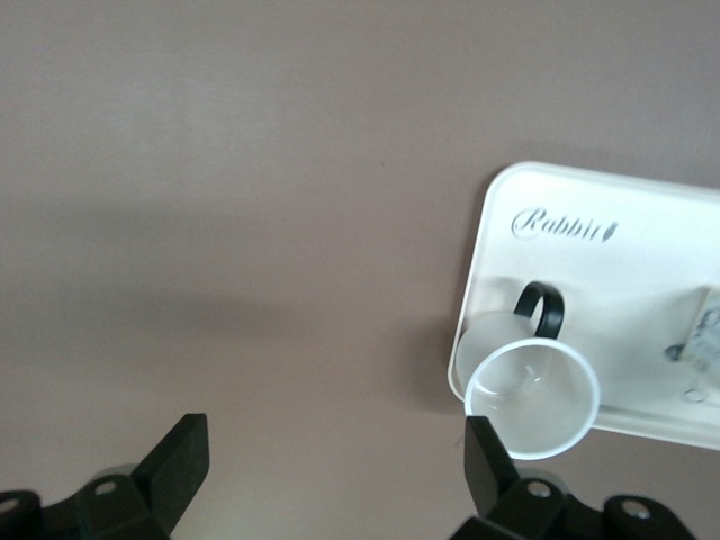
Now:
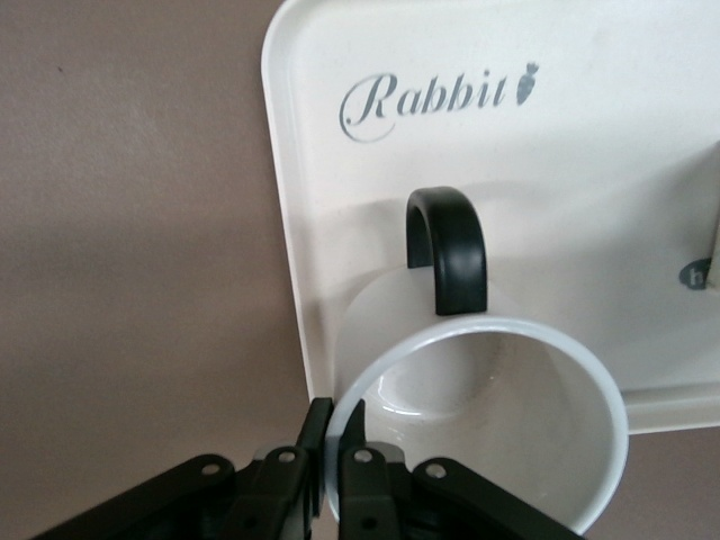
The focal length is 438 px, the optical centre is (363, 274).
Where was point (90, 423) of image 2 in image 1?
[316, 345]
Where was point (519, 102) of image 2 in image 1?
[602, 241]
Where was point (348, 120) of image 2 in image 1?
[516, 226]
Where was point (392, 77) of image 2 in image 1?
[544, 210]
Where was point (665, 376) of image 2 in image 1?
[644, 406]
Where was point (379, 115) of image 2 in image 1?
[532, 228]
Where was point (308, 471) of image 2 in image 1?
on the gripper
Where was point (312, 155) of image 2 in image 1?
[492, 237]
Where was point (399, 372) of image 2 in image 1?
[501, 362]
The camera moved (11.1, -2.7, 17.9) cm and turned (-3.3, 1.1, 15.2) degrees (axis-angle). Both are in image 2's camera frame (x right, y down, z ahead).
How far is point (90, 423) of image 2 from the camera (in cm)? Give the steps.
In image 1: (316, 345)
Lens distortion: small
With the camera's turn undone = (316, 345) rotated by (3.3, -1.1, -15.2) degrees = (325, 331)
Disparity in x = 325 - 90 = 235 px
Pixels from centre = 325 - 363 = -38 px
Depth = (focal length * move right - pixels from centre * move ahead) / disparity = (438 * 11.1 - (-38) * 17.9) / 235 = (4861.8 - (-680.2)) / 235 = 5542 / 235 = 23.6 cm
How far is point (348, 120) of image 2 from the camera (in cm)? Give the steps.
In image 1: (516, 226)
Lens distortion: small
With the camera's turn undone = (516, 226) rotated by (3.3, -1.1, -15.2) degrees = (487, 163)
Disparity in x = 487 - 348 = 139 px
Pixels from centre = 487 - 363 = 124 px
Depth = (focal length * move right - pixels from centre * move ahead) / disparity = (438 * 11.1 - 124 * 17.9) / 139 = (4861.8 - 2219.6) / 139 = 2642.2 / 139 = 19.0 cm
